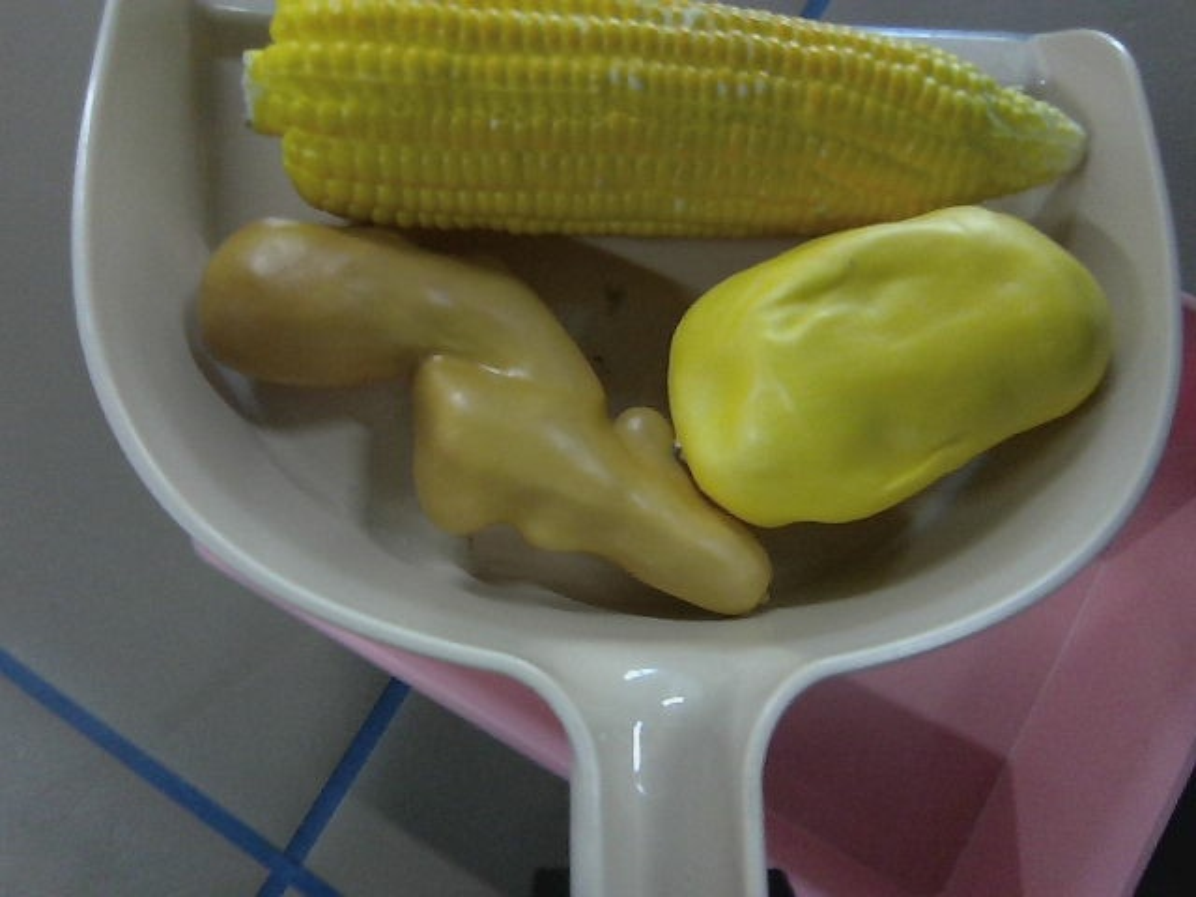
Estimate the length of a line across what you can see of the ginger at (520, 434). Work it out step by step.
Real size ≈ 12.8 cm
Edge pixels: (246, 227), (751, 609)
Size in pixels = sqrt((751 - 246)^2 + (609 - 227)^2) = 633 px
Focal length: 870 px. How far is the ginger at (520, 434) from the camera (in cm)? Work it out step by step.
Distance from the camera = focal length * real size / size in pixels = 870 * 12.8 / 633 = 17.6 cm
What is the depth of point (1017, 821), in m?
0.330
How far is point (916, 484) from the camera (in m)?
0.169
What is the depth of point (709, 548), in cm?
17.4
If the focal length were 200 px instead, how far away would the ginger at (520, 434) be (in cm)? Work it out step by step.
Distance from the camera = focal length * real size / size in pixels = 200 * 12.8 / 633 = 4.0 cm
